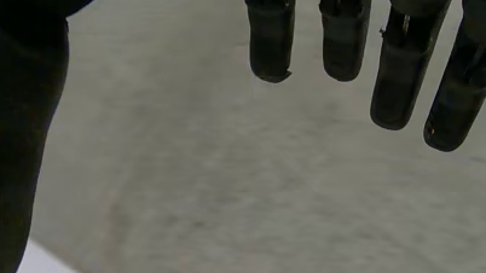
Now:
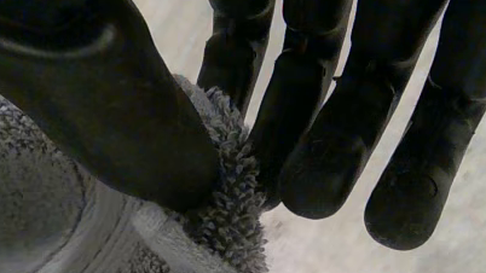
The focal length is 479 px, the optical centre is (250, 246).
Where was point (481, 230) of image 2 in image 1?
out of view
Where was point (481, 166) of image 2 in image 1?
[380, 248]
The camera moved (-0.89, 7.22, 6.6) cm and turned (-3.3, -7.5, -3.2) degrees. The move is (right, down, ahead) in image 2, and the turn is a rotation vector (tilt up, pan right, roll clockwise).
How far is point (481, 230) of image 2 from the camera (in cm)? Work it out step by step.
In image 1: out of view, so can't triangulate
Estimated depth ≈ 55.8 cm
